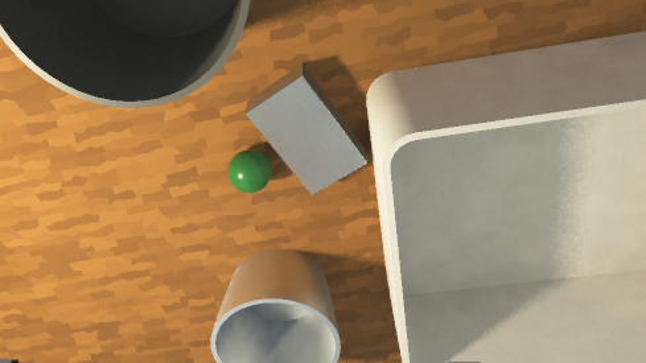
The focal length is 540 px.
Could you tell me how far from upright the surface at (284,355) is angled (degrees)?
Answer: about 7°
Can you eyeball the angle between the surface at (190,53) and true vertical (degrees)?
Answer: about 6°
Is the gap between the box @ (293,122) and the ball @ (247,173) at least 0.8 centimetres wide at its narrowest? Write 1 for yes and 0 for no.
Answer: 1
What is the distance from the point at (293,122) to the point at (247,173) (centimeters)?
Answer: about 6.2 centimetres
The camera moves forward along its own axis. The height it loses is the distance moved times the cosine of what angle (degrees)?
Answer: about 31°
